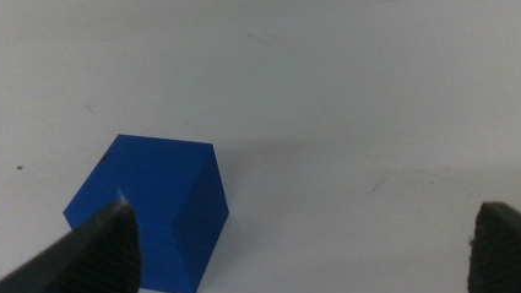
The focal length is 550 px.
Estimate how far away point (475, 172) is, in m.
0.288
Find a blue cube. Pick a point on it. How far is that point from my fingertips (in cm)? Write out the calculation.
Where the fingertips would meet: at (302, 242), depth ~ 11.9 cm
Blue cube: at (156, 171), depth ~ 24.4 cm
Forward = object depth - fingertip depth = 24.4 - 11.9 = 12.5 cm
Right of the fingertips ~ -5.7 cm
Down from the fingertips ~ 0.2 cm
Total distance = sqrt(forward**2 + right**2 + down**2) = sqrt(12.5**2 + (-5.7)**2 + 0.2**2) = 13.7 cm
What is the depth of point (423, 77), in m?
0.356
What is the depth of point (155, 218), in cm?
22.2
